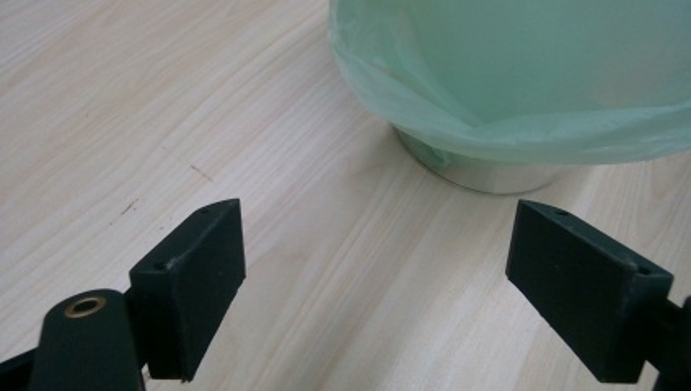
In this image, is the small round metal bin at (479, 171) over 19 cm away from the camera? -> yes
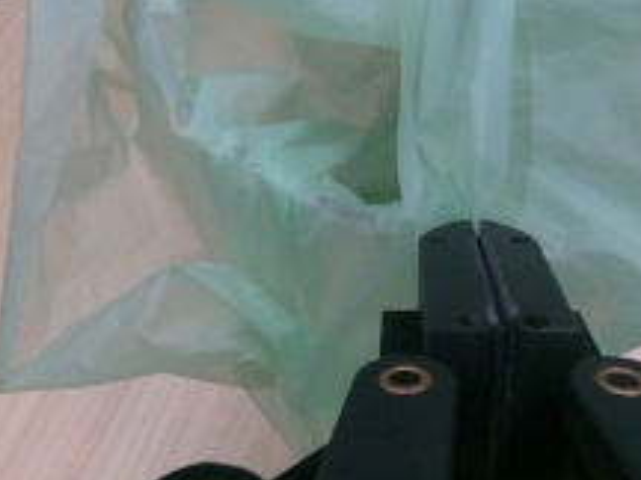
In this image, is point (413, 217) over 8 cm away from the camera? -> yes
